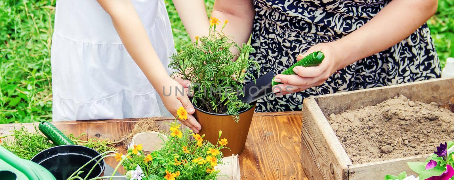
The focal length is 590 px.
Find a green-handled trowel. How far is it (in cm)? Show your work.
Pixel: (269, 78)
Edge pixels: (239, 98), (322, 53)
Apparent size = sqrt((322 - 239)^2 + (98 - 53)^2) = 94 px
Physical size: about 20.8 cm
Distance from the camera = focal length * physical size / apparent size = 590 * 20.8 / 94 = 130.6 cm
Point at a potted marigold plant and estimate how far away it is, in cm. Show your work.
Pixel: (218, 85)
Edge pixels: (211, 18), (234, 153)
Apparent size = sqrt((234 - 211)^2 + (153 - 18)^2) = 137 px
Physical size: about 29.2 cm
Distance from the camera = focal length * physical size / apparent size = 590 * 29.2 / 137 = 125.8 cm
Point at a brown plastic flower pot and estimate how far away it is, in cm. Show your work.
Pixel: (227, 128)
Edge pixels: (194, 115), (247, 134)
Apparent size = sqrt((247 - 194)^2 + (134 - 115)^2) = 56 px
Physical size: about 12.2 cm
Distance from the camera = focal length * physical size / apparent size = 590 * 12.2 / 56 = 128.5 cm
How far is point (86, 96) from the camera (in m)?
1.592
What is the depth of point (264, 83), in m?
1.312
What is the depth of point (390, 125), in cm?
127.0
